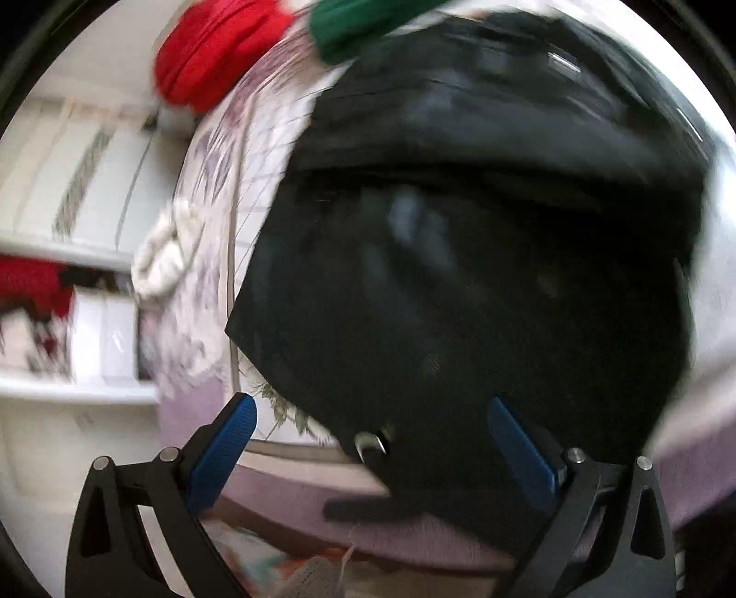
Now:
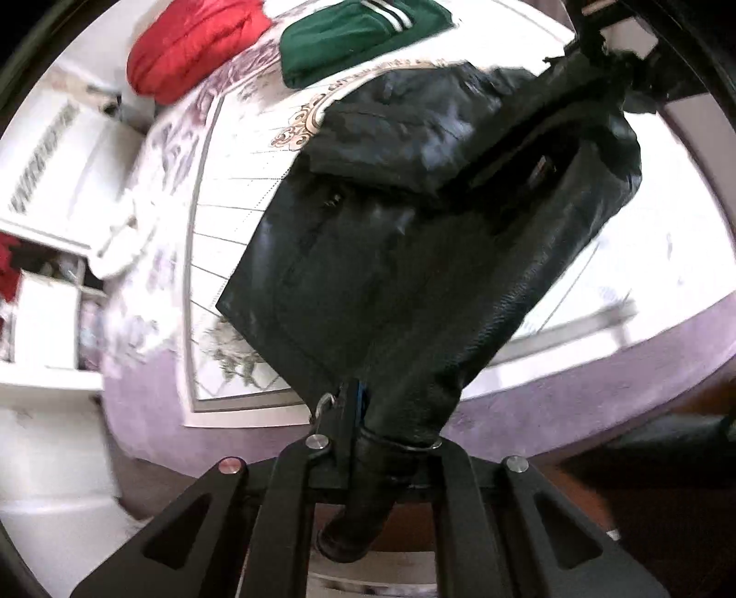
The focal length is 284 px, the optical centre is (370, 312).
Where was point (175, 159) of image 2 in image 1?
[215, 165]
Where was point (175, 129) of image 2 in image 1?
[215, 133]
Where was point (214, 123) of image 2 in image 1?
[250, 121]
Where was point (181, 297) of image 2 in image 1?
[225, 319]
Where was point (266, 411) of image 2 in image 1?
[321, 468]
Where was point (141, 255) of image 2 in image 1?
[187, 269]
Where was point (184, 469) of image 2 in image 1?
[236, 503]
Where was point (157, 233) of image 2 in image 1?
[200, 246]
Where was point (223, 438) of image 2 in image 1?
[276, 485]
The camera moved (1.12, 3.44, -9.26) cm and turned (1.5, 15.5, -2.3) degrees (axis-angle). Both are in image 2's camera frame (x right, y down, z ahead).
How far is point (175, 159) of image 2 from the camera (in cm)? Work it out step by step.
Match in image 1: (215, 165)
Lens distortion: too large to triangulate
Estimated depth ≈ 54.4 cm
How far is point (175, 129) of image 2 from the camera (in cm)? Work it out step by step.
Match in image 1: (215, 133)
Lens distortion: too large to triangulate
Estimated depth ≈ 61.7 cm
